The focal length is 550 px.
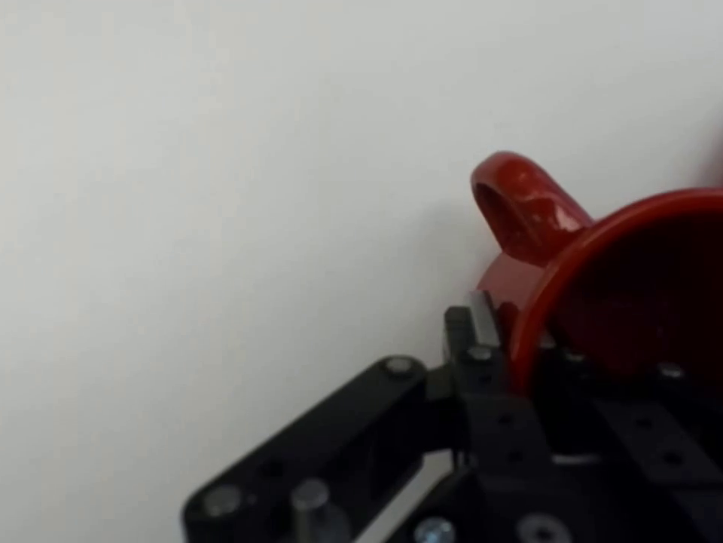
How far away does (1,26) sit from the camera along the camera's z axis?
206 millimetres

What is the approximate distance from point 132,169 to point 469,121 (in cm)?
12.5

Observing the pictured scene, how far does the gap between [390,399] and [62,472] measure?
0.490ft

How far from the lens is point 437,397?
0.392 ft

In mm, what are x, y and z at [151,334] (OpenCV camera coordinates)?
(-75, 23, 202)

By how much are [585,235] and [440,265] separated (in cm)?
8.5

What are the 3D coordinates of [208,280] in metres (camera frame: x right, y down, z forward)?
(-0.055, 0.003, 0.203)

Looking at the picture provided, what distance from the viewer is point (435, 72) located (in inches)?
8.22

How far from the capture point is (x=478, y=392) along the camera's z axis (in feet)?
0.358

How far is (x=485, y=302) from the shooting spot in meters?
0.157

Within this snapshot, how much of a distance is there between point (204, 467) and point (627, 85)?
21.4 cm

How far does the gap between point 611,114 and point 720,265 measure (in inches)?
2.99

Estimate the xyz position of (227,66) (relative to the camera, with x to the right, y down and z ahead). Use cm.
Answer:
(-4.9, -7.5, 20.7)

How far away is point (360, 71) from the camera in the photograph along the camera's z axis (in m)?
0.208

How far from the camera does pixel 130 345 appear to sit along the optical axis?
0.662 ft

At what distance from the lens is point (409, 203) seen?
20.6 cm

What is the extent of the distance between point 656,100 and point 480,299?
12.1 cm

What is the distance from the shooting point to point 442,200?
207 mm
